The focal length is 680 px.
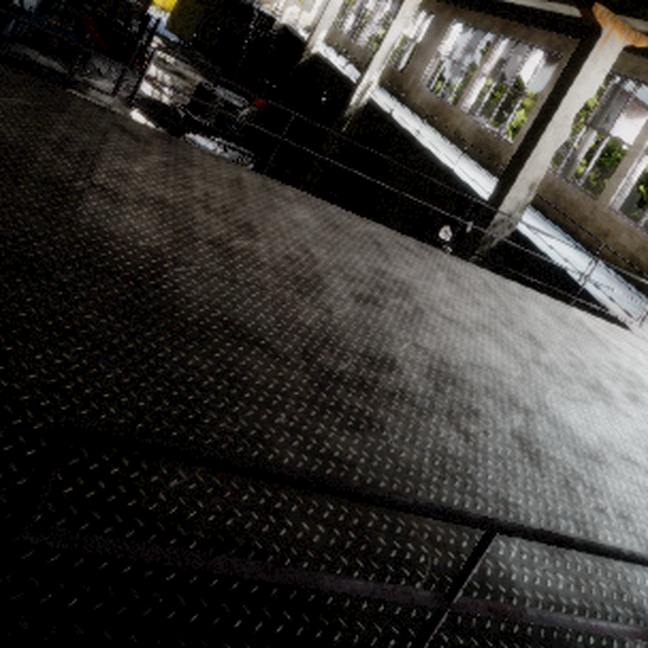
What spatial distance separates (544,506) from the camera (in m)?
3.59

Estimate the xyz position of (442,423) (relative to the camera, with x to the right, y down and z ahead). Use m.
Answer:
(0.66, 0.51, 3.84)

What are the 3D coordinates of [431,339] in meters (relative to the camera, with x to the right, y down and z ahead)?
(0.77, 0.09, 4.82)

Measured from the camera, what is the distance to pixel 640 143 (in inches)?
490

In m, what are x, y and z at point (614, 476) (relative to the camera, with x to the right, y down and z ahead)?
(1.82, 0.92, 4.31)

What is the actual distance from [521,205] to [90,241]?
8.58 m

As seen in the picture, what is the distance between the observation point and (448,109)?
20388 mm

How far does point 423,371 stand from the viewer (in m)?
4.29

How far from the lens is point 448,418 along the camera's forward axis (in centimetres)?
391

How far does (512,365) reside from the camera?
5158mm

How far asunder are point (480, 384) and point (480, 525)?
9.02 feet

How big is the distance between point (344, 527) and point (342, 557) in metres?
0.15

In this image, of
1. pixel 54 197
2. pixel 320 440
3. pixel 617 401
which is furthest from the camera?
pixel 617 401

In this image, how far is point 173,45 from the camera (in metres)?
36.2

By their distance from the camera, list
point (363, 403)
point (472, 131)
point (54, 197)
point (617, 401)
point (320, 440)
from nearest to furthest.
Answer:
point (320, 440) < point (363, 403) < point (54, 197) < point (617, 401) < point (472, 131)

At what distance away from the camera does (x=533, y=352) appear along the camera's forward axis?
5.68 meters

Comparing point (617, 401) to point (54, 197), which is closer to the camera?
point (54, 197)

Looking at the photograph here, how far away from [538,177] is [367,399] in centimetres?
820

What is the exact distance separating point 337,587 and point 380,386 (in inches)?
79.9

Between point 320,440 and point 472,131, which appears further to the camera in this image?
point 472,131

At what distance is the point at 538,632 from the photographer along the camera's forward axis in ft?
9.09

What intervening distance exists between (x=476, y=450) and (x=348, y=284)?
1671 millimetres

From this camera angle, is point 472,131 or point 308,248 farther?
point 472,131
